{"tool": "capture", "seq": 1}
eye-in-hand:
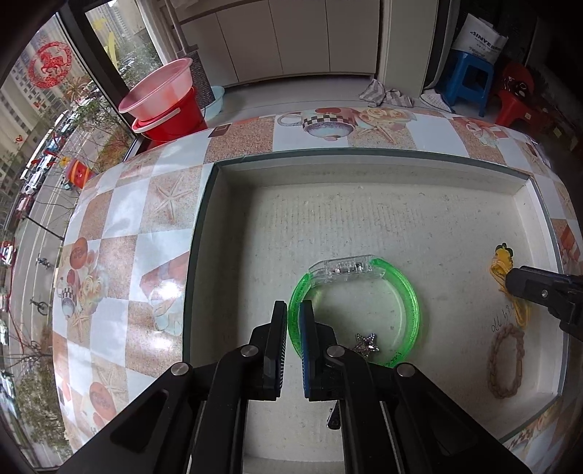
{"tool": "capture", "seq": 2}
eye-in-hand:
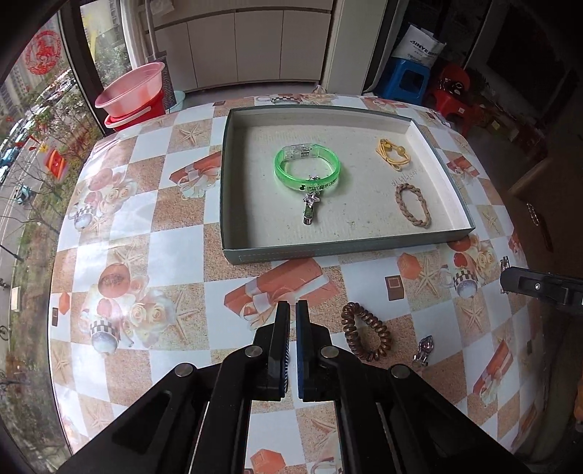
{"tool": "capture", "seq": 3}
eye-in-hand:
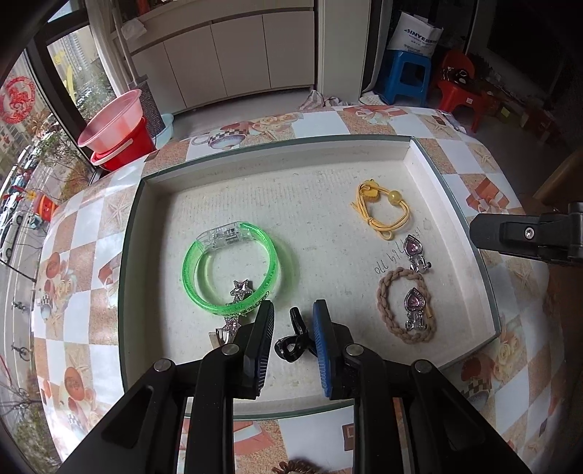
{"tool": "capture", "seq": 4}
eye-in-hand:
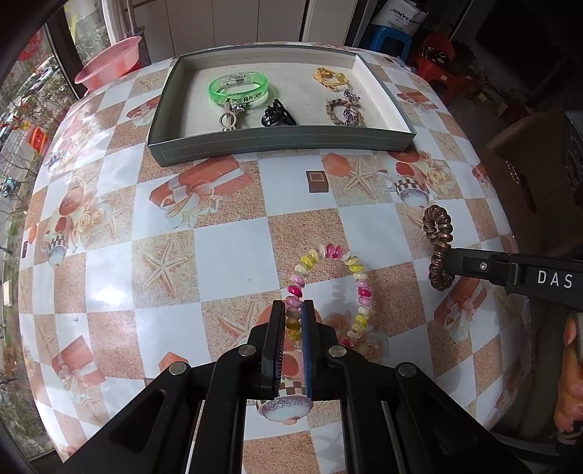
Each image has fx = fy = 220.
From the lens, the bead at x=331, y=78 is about two hundred sixty-nine millimetres away.
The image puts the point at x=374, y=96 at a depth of two hundred sixty-five millimetres.
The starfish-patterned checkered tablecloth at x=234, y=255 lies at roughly one hundred eighty-three millimetres from the camera.
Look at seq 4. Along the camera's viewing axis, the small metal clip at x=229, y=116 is two hundred four millimetres out.
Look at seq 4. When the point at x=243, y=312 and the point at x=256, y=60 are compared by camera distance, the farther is the point at x=256, y=60.
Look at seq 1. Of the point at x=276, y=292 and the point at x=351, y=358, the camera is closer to the point at x=351, y=358.
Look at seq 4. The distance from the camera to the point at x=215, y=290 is one hundred seventy-three millimetres.
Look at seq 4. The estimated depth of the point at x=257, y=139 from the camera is one hundred ninety-four millimetres.
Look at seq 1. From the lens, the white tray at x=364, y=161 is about one hundred forty-three millimetres away.
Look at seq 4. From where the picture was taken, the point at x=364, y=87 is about two hundred seventy-eight millimetres away.
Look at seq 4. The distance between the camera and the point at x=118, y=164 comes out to one hundred ninety-three millimetres.
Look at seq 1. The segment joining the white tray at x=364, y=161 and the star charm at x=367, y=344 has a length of one hundred twenty millimetres.
